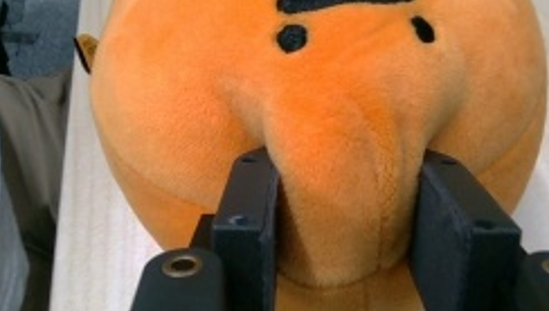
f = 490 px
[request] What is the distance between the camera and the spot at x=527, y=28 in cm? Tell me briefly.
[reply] From the lens, the spot at x=527, y=28 is about 10 cm away.
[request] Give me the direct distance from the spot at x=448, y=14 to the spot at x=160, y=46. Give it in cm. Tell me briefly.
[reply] The distance of the spot at x=448, y=14 from the spot at x=160, y=46 is about 6 cm.
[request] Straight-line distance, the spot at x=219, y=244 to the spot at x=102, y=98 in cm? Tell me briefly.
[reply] As the crow flies, the spot at x=219, y=244 to the spot at x=102, y=98 is 5 cm.
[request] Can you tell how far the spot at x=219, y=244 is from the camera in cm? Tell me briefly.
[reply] From the lens, the spot at x=219, y=244 is about 7 cm away.
